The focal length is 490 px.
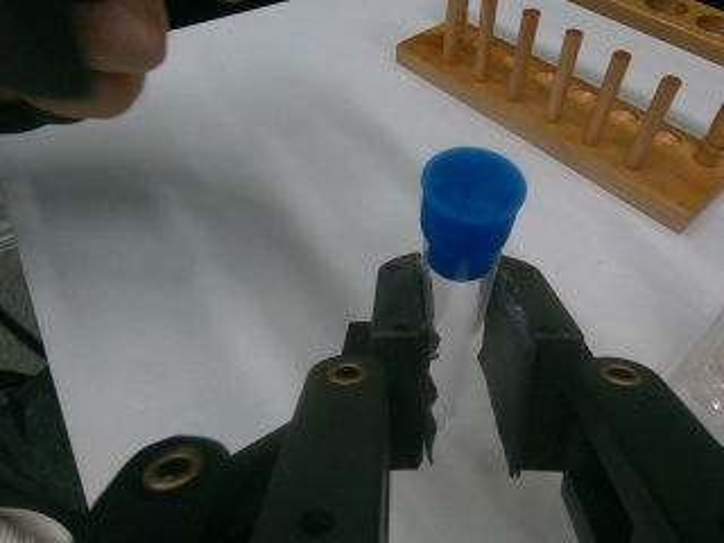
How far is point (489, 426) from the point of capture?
20.6 centimetres

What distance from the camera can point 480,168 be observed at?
0.07 m

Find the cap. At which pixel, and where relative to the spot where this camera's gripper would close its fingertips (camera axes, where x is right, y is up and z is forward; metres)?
(471,211), offset (-0.003, 0.017, -0.042)

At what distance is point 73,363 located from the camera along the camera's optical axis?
239 millimetres

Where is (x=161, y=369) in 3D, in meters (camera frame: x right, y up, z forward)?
(-0.091, -0.045, 0.234)

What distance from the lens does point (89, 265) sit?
0.900 ft

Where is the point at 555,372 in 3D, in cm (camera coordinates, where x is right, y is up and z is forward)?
(3.0, -1.6, 7.3)

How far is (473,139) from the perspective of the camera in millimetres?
322

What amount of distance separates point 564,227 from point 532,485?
145mm

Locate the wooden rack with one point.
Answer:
[593,107]

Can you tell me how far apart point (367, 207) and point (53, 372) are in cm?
17.5

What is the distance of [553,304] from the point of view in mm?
80

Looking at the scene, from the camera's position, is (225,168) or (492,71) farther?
(492,71)

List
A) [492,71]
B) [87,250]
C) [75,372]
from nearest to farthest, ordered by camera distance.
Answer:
1. [75,372]
2. [87,250]
3. [492,71]

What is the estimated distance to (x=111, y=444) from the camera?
214 millimetres

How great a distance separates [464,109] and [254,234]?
17.3cm

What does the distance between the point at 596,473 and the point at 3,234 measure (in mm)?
1441

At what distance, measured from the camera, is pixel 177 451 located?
2.47 inches

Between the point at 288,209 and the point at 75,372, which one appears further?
the point at 288,209
